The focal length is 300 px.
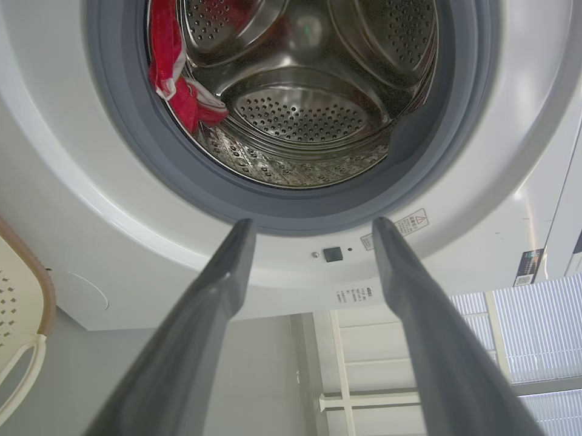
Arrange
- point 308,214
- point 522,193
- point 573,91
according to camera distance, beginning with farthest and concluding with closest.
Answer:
point 308,214 > point 522,193 > point 573,91

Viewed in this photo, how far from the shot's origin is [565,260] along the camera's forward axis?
12.48 inches

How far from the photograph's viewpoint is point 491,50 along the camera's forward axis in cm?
21.3

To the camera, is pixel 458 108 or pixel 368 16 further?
pixel 368 16

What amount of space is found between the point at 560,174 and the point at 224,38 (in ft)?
2.104

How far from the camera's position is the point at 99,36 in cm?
24.6

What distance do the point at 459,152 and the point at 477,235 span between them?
0.322 feet

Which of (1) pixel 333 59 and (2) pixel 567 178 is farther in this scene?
(1) pixel 333 59

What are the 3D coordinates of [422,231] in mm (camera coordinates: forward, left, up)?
(326, -151, -15)

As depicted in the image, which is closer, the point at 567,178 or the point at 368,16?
the point at 567,178

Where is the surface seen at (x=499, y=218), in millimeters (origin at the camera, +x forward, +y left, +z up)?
(286, -218, -1)

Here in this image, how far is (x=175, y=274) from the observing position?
1.289 ft

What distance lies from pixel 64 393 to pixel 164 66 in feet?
1.769

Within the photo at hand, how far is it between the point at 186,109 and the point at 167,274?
21.3 centimetres

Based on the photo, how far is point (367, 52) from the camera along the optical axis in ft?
1.985

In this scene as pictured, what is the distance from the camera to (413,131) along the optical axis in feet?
1.019

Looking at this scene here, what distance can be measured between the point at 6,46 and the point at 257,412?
4.155ft

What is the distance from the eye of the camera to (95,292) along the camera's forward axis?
0.442 metres

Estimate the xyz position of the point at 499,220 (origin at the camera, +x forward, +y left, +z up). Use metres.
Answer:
(0.287, -0.218, -0.003)

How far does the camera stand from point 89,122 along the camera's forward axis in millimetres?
297

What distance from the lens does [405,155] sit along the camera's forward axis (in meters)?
0.310

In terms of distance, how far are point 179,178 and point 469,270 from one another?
348 millimetres

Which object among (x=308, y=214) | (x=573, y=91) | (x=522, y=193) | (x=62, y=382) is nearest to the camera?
(x=573, y=91)
